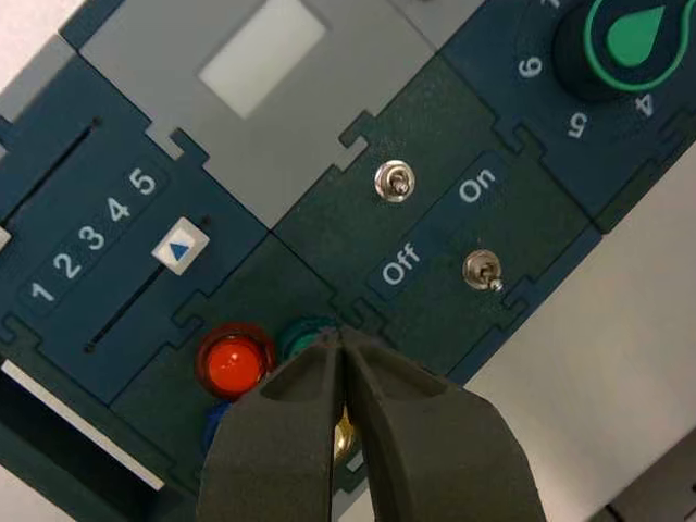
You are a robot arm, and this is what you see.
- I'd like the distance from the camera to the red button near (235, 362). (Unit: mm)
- I'd estimate 182 millimeters.
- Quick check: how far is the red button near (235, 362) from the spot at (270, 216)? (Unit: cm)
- Just about 5.9 centimeters.
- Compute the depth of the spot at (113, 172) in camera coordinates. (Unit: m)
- Approximately 0.174 meters.
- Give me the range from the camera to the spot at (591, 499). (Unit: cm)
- It's roughly 33.3 centimeters from the lens.
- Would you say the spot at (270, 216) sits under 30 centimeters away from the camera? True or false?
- True.
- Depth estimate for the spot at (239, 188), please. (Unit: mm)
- 184 millimeters, roughly.
